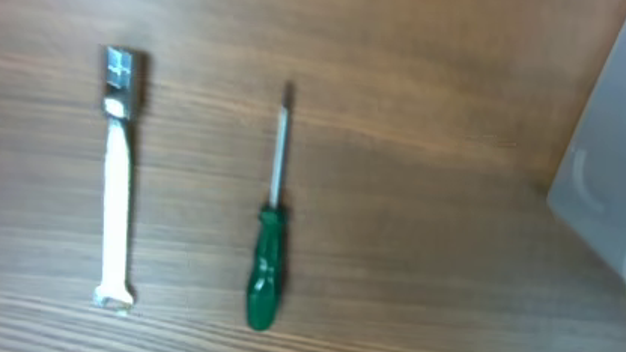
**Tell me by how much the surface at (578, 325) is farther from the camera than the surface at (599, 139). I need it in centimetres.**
The additional distance from the camera to the surface at (578, 325), beyond the surface at (599, 139), is 6.4 cm.

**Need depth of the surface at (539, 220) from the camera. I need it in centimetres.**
Seen from the camera, the surface at (539, 220) lies at a depth of 26.7 cm.

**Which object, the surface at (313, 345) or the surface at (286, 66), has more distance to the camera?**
Ranking the surface at (313, 345) and the surface at (286, 66) by depth, the farther comes out as the surface at (313, 345).

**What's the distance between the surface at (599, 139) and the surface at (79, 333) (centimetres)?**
The estimated distance from the surface at (79, 333) to the surface at (599, 139) is 30.0 cm.

